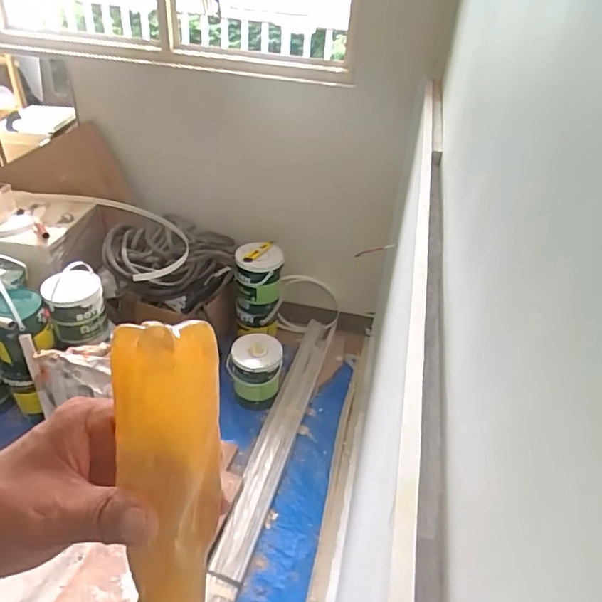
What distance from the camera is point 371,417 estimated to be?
183.9 centimetres

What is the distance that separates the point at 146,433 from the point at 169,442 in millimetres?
12

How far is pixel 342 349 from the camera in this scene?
206.6 centimetres

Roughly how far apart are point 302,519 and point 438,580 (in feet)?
3.93

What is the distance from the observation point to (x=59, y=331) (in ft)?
5.28

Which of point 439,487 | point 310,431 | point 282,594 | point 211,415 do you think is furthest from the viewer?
point 310,431

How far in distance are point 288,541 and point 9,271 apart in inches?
50.36

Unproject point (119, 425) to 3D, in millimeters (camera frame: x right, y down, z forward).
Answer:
(-88, 60, 248)

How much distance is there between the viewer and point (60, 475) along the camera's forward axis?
250mm

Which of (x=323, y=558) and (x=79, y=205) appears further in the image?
(x=79, y=205)

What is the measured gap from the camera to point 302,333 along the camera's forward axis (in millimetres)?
2130

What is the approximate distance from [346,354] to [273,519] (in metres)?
0.74

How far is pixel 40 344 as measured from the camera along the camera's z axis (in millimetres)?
1614

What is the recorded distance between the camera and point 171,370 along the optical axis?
0.763 ft

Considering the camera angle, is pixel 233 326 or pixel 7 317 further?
pixel 233 326

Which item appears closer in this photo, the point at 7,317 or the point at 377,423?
the point at 7,317

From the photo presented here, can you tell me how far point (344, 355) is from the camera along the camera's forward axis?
2.04m

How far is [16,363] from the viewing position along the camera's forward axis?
1.57 meters

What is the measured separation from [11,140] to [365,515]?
2.16 metres

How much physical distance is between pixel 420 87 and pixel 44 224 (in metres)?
1.37

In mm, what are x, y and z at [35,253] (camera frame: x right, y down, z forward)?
(-904, -161, 1746)

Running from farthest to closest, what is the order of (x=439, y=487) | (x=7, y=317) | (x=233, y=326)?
1. (x=233, y=326)
2. (x=7, y=317)
3. (x=439, y=487)

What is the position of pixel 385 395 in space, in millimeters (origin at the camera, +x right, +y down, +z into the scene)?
(310, 346, 1885)
